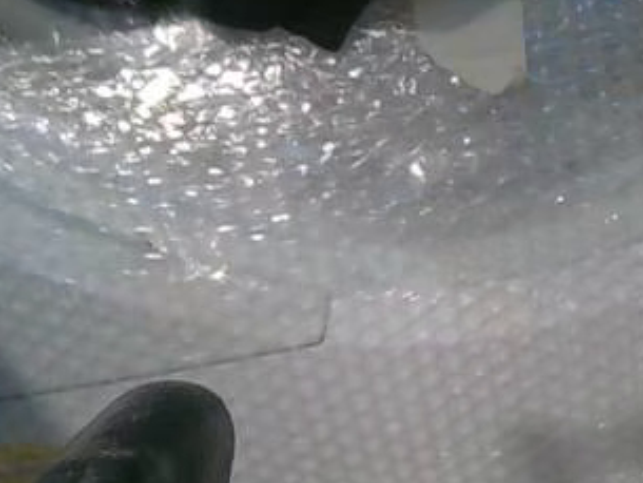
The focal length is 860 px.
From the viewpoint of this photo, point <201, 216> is 28.8 centimetres away.
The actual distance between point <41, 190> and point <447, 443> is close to 16.2 centimetres.
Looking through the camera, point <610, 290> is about 28.1 centimetres away.
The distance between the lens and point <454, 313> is 28.8 centimetres.
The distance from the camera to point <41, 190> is 29.2 centimetres.
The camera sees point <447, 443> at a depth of 30.5 centimetres.
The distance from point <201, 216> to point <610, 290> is 13.9 centimetres.
